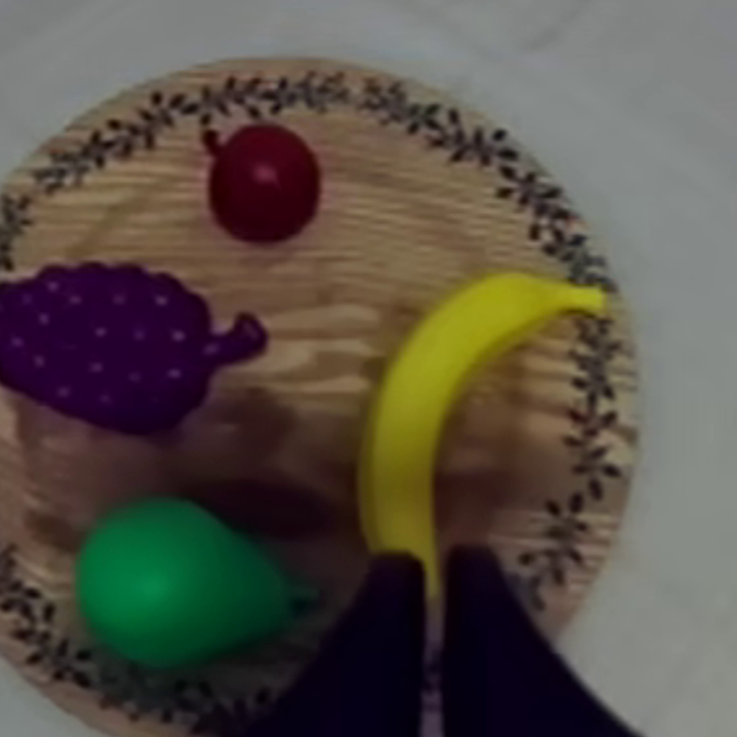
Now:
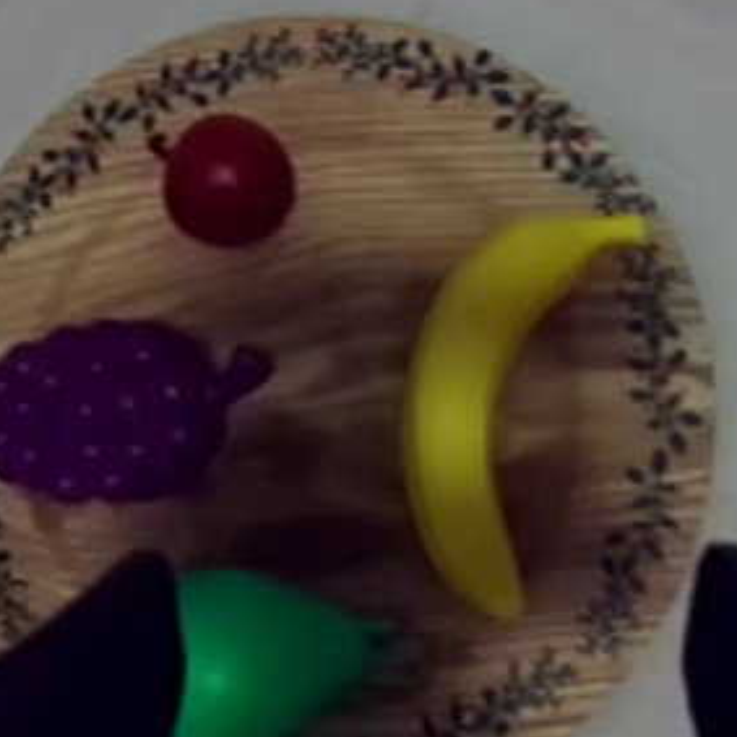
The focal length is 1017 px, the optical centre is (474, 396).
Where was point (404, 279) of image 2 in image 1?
[390, 302]
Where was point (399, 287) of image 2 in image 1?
[384, 308]
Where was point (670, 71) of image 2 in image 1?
[652, 184]
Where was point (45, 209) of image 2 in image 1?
[98, 168]
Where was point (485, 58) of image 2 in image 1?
[501, 136]
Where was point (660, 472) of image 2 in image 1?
[575, 511]
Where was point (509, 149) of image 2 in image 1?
[503, 215]
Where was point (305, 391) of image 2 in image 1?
[284, 376]
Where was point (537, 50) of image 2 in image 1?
[546, 143]
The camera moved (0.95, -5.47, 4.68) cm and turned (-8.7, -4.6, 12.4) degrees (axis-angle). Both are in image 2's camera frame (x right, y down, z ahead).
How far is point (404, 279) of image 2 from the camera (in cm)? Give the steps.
Match in image 1: (390, 302)
Lens distortion: small
Without the rotation = (390, 302) rotated by (8.7, 4.6, -12.4) degrees = (435, 157)
Shift in y = 157 − 279 = -122 px
Pixels from centre = 157 − 396 = -239 px
Depth = (focal length × move down − pixels from centre × move ahead) / shift = (1017 × (-5.47) − (-239) × 4.68) / (-122) = (-5562.99 − (-1118.52)) / (-122) = -4444.47 / (-122) = 36.4 cm
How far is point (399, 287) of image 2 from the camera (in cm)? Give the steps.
Match in image 1: (384, 308)
Lens distortion: small
Without the rotation = (384, 308) rotated by (8.7, 4.6, -12.4) degrees = (430, 164)
Shift in y = 164 − 287 = -123 px
Pixels from centre = 164 − 396 = -232 px
Depth = (focal length × move down − pixels from centre × move ahead) / shift = (1017 × (-5.47) − (-232) × 4.68) / (-123) = (-5562.99 − (-1085.76)) / (-123) = -4477.23 / (-123) = 36.4 cm
